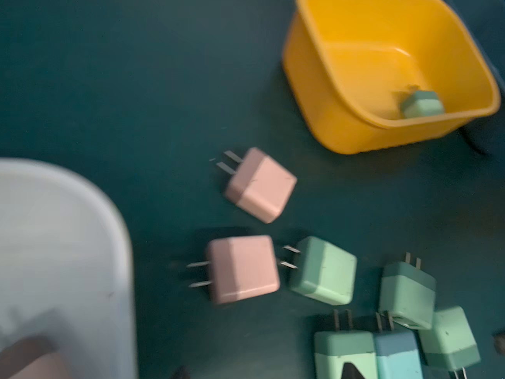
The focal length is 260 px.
If the goal is to close the gap to the pink plug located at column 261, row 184, should the gripper travel up or down in the image?
=> up
Which side of the image would the yellow bin located at column 377, row 38 move toward on its way to the pink plug, the left or the right?
=> left
Does the yellow bin located at column 377, row 38 have to move farther from or closer to the camera to get to the pink plug?
=> closer
In which vertical direction, as seen in the image, should the gripper move to get closer to the yellow bin located at column 377, row 38?
=> up
